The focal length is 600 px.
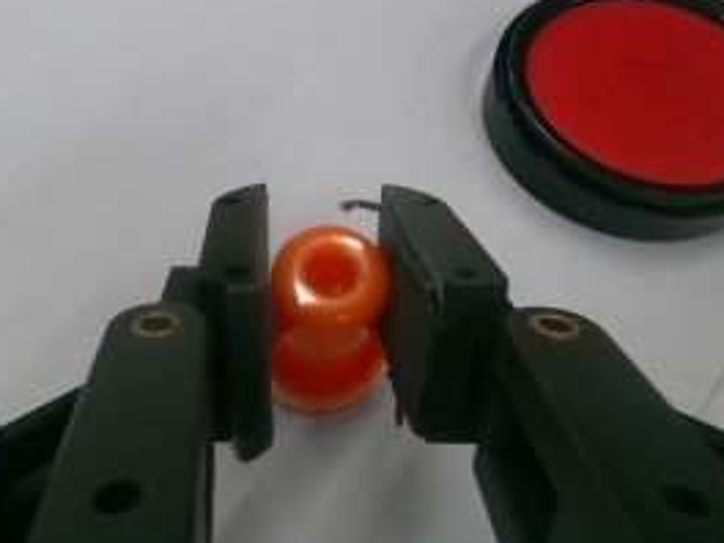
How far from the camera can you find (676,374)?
127 millimetres

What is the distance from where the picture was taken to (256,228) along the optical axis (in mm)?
95

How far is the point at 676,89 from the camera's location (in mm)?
145

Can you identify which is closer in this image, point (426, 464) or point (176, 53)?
point (426, 464)

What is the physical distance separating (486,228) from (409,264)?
0.050 meters

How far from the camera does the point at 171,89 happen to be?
0.482 ft

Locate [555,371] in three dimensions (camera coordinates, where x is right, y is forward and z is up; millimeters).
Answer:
(22, 71, -12)

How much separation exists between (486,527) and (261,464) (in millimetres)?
42

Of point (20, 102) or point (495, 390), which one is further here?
point (20, 102)

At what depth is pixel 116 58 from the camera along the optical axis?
5.89 inches

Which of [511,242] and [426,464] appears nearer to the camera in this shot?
[426,464]

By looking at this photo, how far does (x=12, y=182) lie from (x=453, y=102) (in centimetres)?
10.8

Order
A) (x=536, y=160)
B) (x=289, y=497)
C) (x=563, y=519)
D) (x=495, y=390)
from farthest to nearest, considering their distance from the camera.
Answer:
(x=536, y=160) > (x=289, y=497) > (x=495, y=390) > (x=563, y=519)

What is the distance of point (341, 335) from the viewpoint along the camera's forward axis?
0.101 m

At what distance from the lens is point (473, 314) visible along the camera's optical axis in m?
0.084

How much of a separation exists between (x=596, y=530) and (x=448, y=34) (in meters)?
0.138

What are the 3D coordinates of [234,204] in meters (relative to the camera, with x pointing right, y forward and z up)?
(-0.022, 0.103, 0.012)

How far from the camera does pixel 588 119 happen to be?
13.9 cm

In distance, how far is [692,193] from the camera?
5.16 inches

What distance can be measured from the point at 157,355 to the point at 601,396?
1.97 inches

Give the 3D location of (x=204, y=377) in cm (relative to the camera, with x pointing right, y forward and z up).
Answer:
(-1.8, 6.6, -1.2)

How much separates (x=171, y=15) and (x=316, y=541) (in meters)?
0.137

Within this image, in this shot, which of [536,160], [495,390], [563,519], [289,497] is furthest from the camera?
[536,160]
